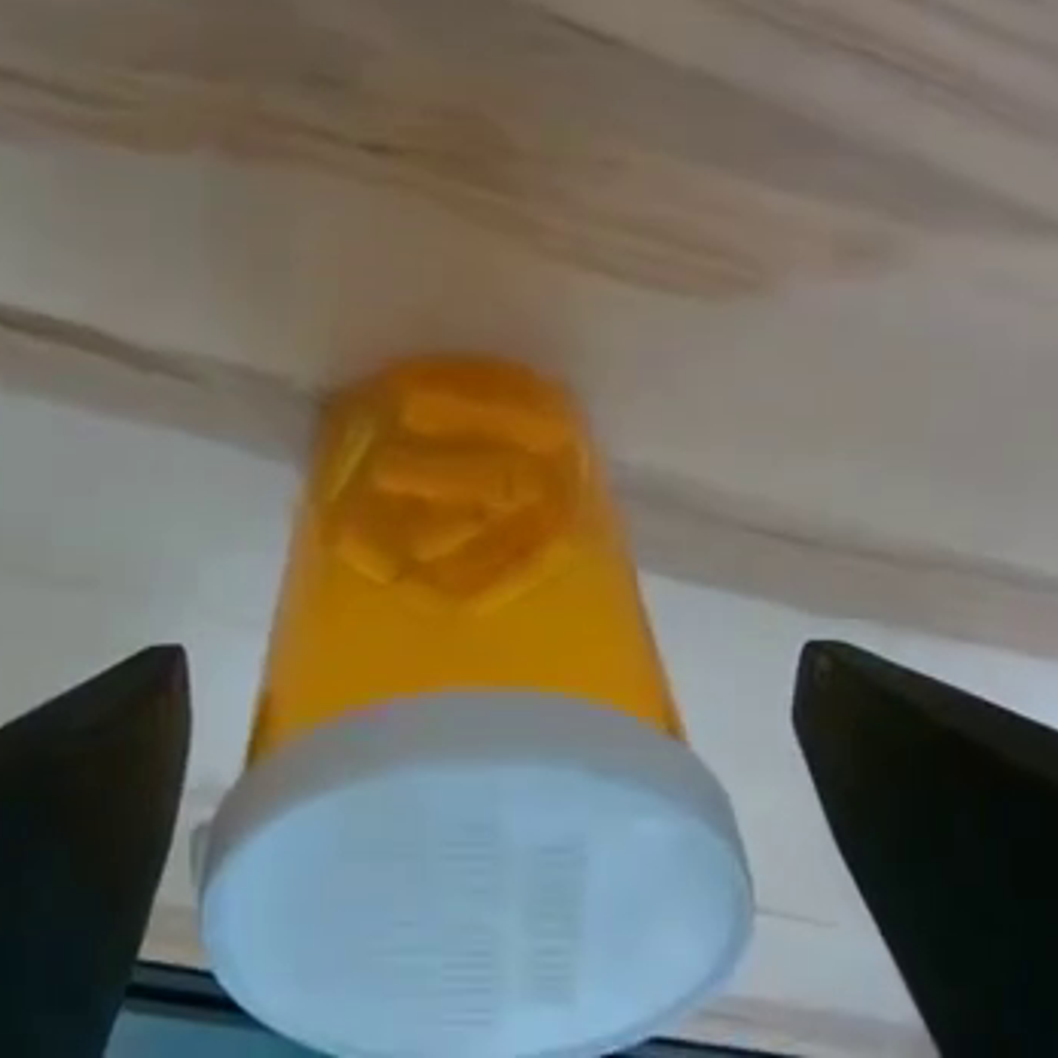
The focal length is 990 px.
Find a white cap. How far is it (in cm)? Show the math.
Location: (471, 858)
Edge pixels: (199, 875), (748, 875)
Size in the image = 748 − 199 = 549 px
True size ≈ 4.2 cm
Depth = focal length × true size ÷ size in the image = 990 × 4.2 ÷ 549 = 7.6 cm
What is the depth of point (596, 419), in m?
0.124
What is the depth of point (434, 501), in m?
0.101
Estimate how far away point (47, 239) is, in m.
0.111
